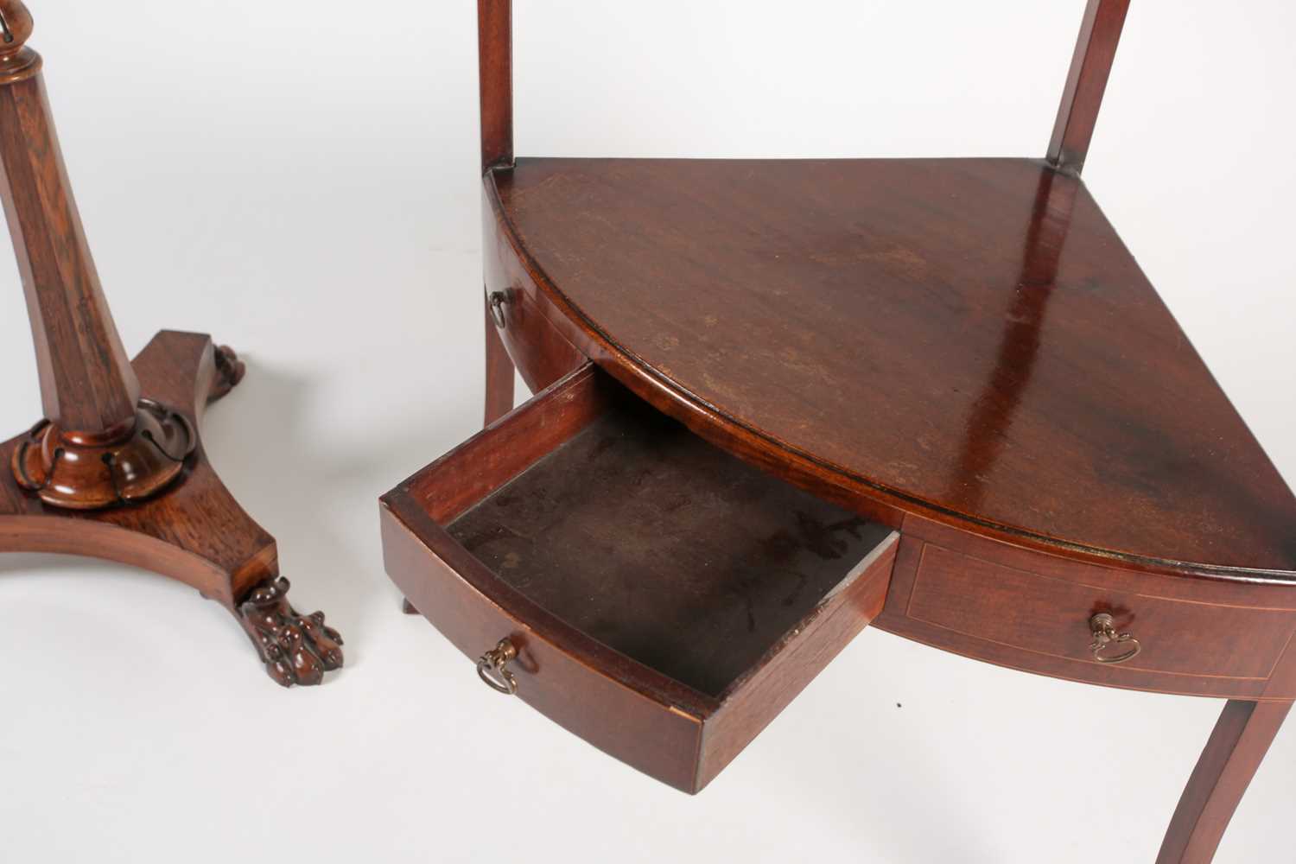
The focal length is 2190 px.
longest side of the open drawer near <632, 575> (m)	0.26
proximity winner the open drawer near <632, 575> vs the carved claw foot near <289, 636>	open drawer
true width of the carved claw foot near <289, 636> (m)	0.05
dist the open drawer near <632, 575> to the carved claw foot near <289, 636> (m)	0.35
